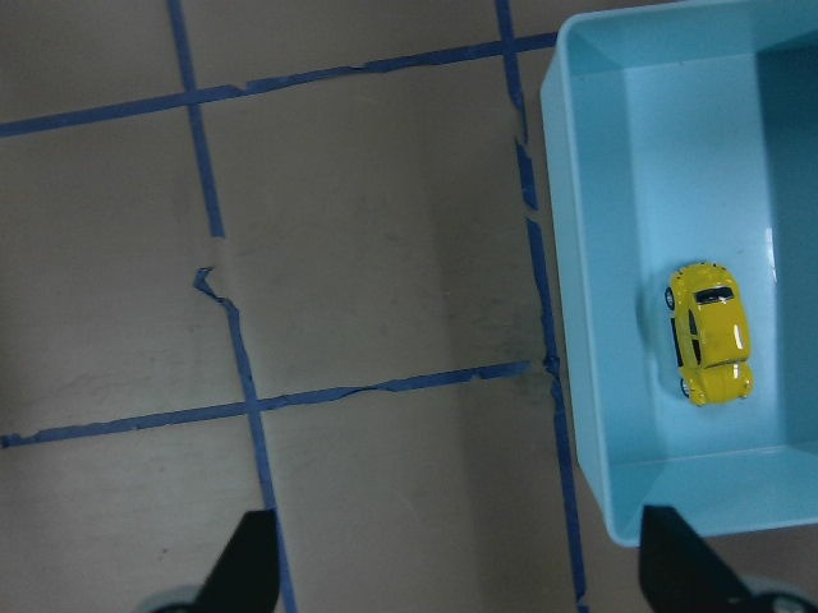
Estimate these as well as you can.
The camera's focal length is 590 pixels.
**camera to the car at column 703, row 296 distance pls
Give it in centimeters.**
42.1 cm.

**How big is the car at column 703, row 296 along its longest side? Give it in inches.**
4.1 in.

